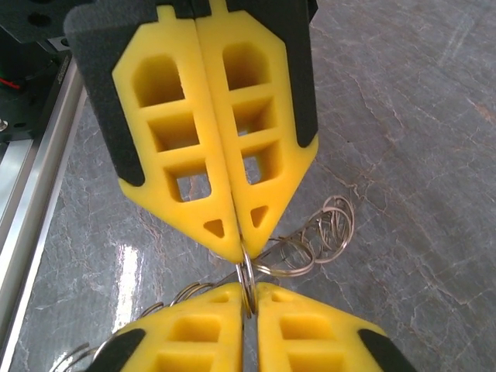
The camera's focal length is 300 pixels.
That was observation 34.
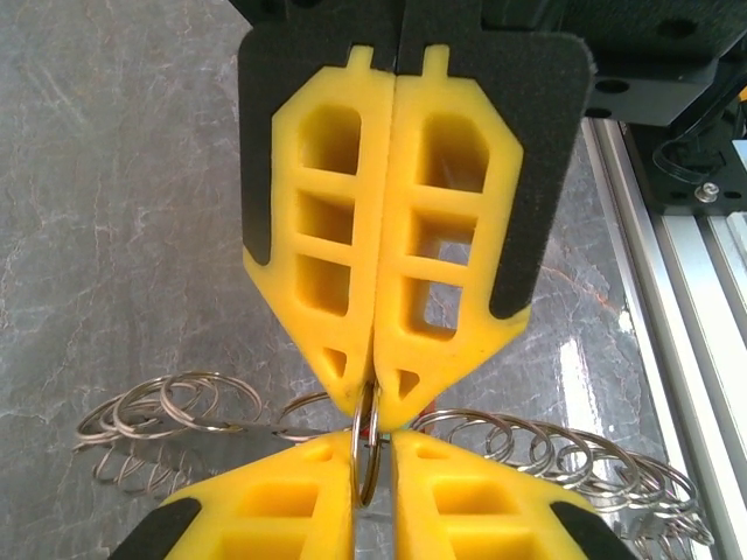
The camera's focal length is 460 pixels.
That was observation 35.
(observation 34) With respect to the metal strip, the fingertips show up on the right side of the frame.
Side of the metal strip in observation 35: right.
